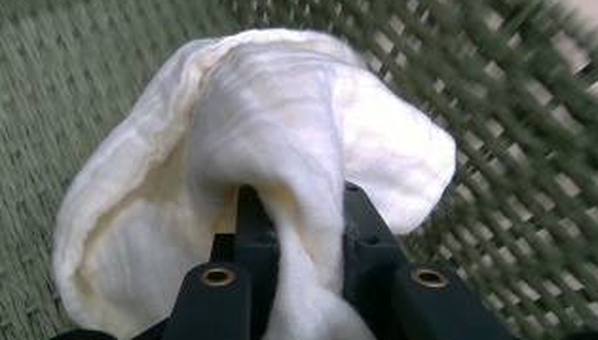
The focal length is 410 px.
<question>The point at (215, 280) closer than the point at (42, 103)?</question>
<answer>Yes.</answer>
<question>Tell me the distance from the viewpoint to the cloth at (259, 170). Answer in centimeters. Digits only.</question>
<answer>8.9</answer>
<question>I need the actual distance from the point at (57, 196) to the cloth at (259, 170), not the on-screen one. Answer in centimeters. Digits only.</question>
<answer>13.8</answer>
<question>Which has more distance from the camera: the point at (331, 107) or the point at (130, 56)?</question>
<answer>point at (130, 56)</answer>
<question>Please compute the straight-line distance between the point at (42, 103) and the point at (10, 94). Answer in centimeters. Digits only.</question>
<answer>1.7</answer>
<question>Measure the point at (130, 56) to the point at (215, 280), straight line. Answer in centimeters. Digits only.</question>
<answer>18.8</answer>
